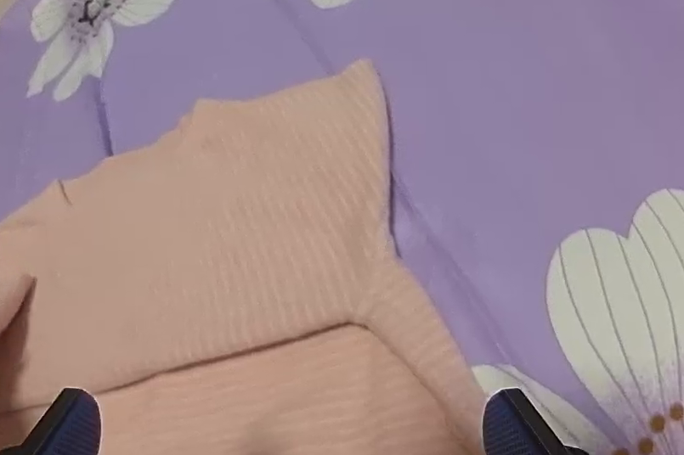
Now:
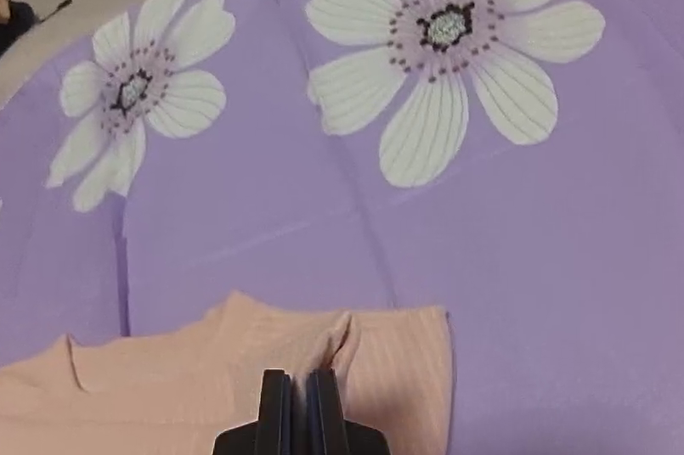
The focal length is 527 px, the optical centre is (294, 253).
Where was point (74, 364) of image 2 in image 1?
[66, 194]
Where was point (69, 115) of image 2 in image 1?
[41, 39]
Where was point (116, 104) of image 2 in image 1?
[83, 17]
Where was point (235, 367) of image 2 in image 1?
[210, 143]
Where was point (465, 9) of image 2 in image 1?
out of view
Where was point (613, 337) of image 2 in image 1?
[517, 58]
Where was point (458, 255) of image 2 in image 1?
[381, 36]
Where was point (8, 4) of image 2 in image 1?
out of view
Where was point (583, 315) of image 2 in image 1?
[488, 50]
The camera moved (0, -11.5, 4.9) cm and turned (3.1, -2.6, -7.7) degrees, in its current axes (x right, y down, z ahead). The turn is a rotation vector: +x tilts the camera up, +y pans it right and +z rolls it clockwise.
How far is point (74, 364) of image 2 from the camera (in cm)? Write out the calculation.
Same point in image 1: (66, 194)
Lens distortion: too large to triangulate
Estimated depth: about 31.1 cm
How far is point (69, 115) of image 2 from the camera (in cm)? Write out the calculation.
Same point in image 1: (41, 39)
Lens distortion: too large to triangulate
Estimated depth: about 52.7 cm
